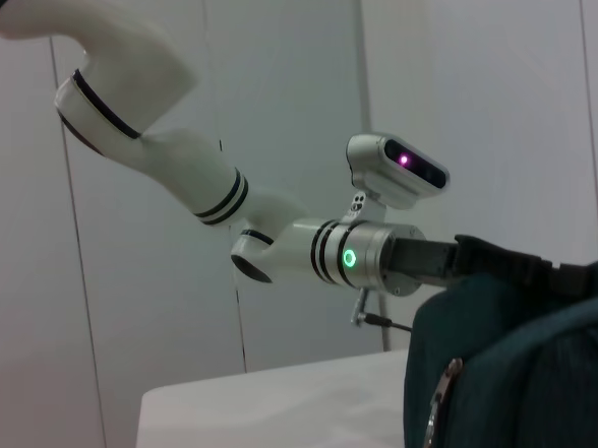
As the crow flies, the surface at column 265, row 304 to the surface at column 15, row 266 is 2.0 ft.
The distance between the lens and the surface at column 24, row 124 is 4.9 ft.
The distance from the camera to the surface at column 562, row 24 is 2.6 ft.
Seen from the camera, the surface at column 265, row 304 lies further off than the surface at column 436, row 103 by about 1.5 ft.
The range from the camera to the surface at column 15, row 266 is 5.0 ft.
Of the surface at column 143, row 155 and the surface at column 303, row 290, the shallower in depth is the surface at column 143, row 155.
